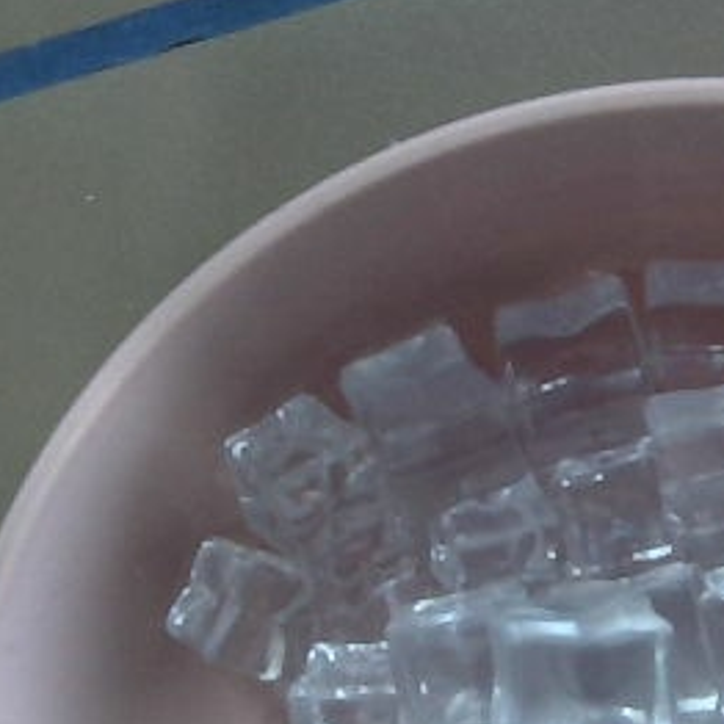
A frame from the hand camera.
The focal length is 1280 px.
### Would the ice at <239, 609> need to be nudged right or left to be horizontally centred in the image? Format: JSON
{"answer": "right"}

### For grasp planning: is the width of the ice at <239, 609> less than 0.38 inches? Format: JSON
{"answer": false}

